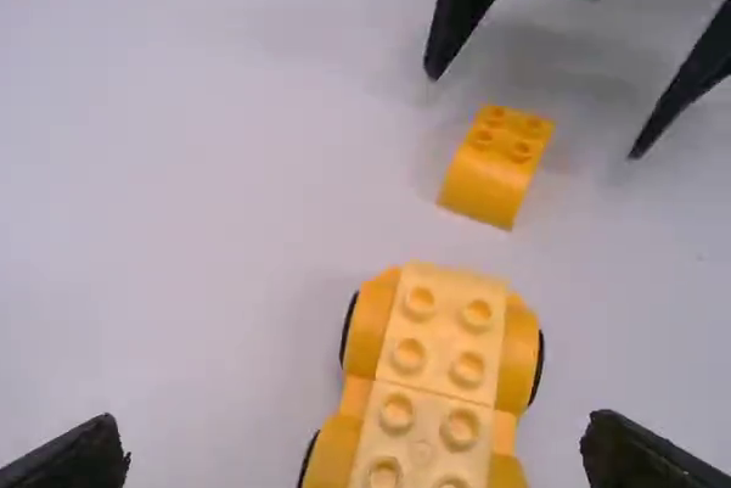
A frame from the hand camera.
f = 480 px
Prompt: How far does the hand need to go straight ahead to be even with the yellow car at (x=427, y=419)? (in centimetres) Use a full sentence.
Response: The approach depth from the fingertips to the yellow car at (x=427, y=419) is about 2.1 centimetres.

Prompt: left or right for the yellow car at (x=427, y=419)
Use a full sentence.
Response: The yellow car at (x=427, y=419) lies to the gripper's right.

